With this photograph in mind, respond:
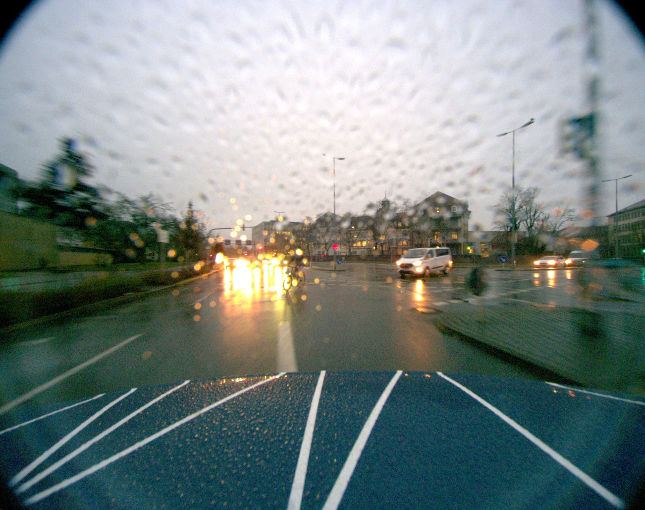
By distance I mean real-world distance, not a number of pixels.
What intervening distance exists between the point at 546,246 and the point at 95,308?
269 feet

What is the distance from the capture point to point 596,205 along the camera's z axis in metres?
3.81

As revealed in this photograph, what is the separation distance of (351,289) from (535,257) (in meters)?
68.5

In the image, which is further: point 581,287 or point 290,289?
point 290,289

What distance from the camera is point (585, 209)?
400 centimetres

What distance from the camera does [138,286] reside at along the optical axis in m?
10.7

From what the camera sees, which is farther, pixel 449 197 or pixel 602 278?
pixel 449 197

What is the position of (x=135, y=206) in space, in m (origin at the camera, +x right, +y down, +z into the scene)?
(-21.33, -5.80, 25.74)

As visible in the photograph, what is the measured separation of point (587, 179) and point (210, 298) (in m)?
11.2

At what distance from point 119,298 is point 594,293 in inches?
554

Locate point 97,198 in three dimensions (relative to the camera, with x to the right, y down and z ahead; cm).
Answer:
(-755, -196, 754)

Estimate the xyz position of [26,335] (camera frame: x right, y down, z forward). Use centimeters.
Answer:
(-696, 183, 532)

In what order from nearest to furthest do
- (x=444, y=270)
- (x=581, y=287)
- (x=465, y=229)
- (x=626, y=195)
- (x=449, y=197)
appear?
1. (x=626, y=195)
2. (x=581, y=287)
3. (x=444, y=270)
4. (x=465, y=229)
5. (x=449, y=197)

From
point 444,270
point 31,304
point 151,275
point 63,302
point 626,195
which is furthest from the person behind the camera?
point 444,270

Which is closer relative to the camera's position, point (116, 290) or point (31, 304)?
point (31, 304)

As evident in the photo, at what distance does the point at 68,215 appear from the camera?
282 inches

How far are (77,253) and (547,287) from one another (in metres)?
53.6

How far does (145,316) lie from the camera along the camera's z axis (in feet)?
22.2

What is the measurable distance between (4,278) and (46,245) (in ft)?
60.4

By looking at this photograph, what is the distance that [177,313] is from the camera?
7.04 m

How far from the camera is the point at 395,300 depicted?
27.2 ft

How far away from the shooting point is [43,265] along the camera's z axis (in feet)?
88.4

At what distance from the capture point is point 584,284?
13.5 feet
